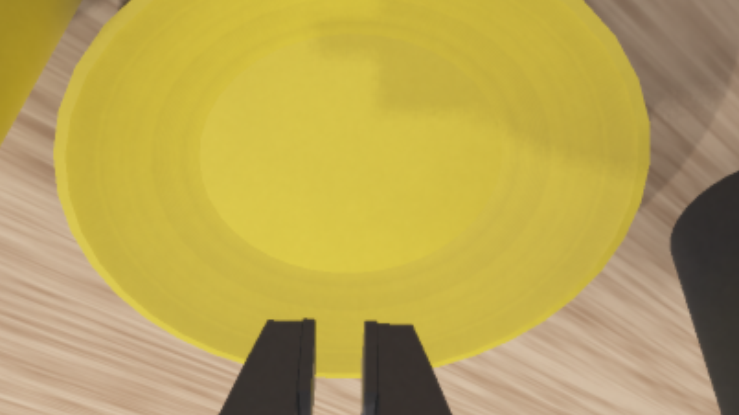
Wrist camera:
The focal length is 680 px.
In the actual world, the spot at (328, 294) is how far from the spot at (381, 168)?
6 centimetres

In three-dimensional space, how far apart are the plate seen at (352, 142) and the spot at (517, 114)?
5 centimetres

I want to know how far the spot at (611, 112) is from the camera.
18 centimetres

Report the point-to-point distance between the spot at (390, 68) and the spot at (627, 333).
16 centimetres

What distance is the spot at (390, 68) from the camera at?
19 centimetres

